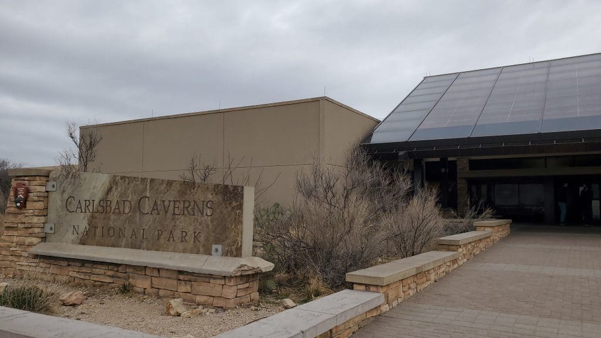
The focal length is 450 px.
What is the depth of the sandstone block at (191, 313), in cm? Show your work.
Opposite edges: (180, 316), (202, 310)
Real size ~ 32.8 cm
Size in pixels = sqrt((202 - 180)**2 + (316 - 310)**2) = 23 px
Depth = focal length * real size / size in pixels = 450 * 32.8 / 23 = 641.7 cm
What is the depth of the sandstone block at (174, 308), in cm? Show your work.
Opposite edges: (166, 307), (185, 307)
Real size ~ 27.9 cm
Size in pixels = 185 - 166 = 19 px
Depth = focal length * real size / size in pixels = 450 * 27.9 / 19 = 660.8 cm
